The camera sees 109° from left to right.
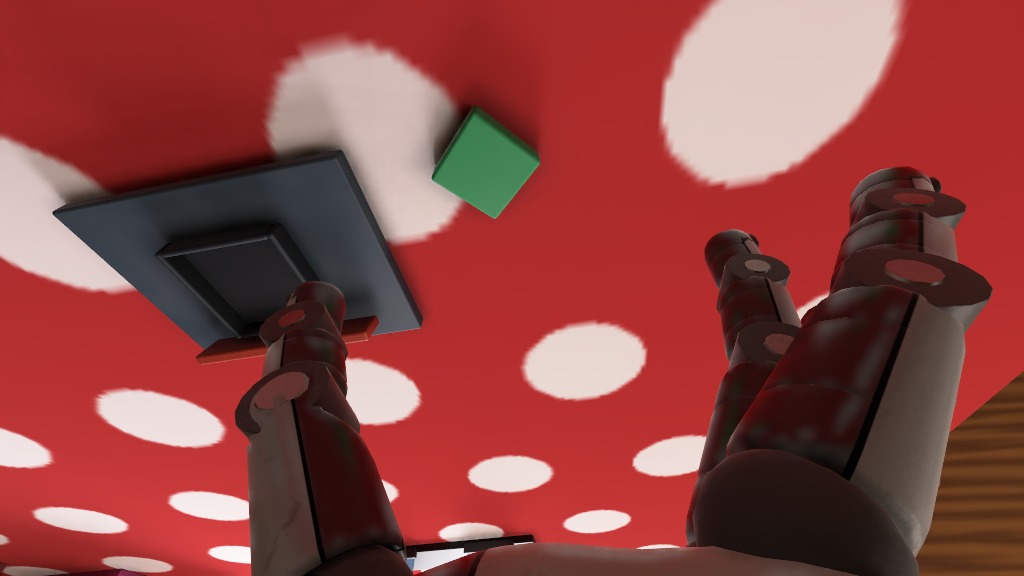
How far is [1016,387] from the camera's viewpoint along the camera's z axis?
4.072 ft

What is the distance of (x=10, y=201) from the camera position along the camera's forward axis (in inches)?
8.82

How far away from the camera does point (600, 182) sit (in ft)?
0.745

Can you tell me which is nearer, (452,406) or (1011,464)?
(452,406)

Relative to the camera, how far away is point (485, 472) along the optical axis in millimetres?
489

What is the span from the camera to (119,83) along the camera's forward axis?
0.185 metres

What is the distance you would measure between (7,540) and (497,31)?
1069mm

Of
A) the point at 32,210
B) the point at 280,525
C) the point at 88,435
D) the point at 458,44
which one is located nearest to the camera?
the point at 280,525

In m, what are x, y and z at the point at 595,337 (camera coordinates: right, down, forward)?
(0.073, 0.043, 0.320)

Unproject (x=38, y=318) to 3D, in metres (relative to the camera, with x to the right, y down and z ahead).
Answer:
(-0.369, 0.024, 0.287)

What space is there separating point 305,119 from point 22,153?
0.163 metres

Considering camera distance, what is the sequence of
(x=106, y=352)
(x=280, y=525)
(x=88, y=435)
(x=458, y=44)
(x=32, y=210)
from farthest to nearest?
(x=88, y=435)
(x=106, y=352)
(x=32, y=210)
(x=458, y=44)
(x=280, y=525)

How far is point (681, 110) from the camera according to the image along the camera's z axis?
0.660ft

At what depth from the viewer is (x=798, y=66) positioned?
0.189 metres

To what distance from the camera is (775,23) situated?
177 mm

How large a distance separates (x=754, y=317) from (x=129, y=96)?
294 millimetres

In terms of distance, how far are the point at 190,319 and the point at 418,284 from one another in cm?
17.3

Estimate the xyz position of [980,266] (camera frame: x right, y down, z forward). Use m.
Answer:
(0.357, -0.016, 0.280)

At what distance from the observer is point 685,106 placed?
0.200 meters

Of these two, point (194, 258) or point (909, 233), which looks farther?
point (194, 258)

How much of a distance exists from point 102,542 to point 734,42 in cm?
106.9

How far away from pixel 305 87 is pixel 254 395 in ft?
0.554

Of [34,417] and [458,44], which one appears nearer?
[458,44]
